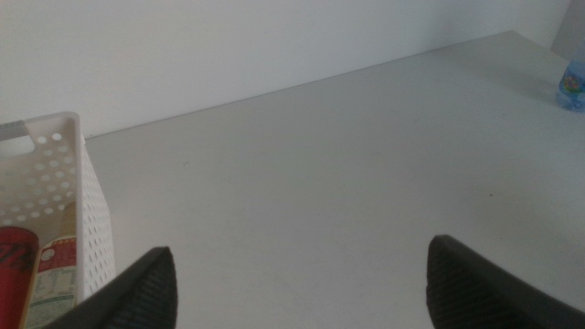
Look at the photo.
Question: At what distance from the camera does the yellow tea bottle at column 58, row 275 appear (cm)? Number only.
Answer: 35.9

Question: Given the point at column 381, row 34 and the red can at column 16, row 266, return the one closer to the camera.
Answer: red can at column 16, row 266

Question: From the camera, how far is the point at column 537, row 196 (cm)? Number only.
Answer: 50.4

Question: Is the gap between the camera and the point at column 190, row 266 smaller than 23 centimeters?
Answer: no

